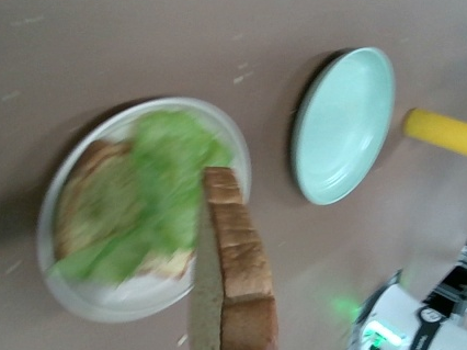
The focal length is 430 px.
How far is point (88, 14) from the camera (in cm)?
28.4
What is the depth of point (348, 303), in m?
0.880
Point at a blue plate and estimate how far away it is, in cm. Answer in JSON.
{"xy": [343, 115], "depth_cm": 56.3}
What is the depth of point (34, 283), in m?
0.331
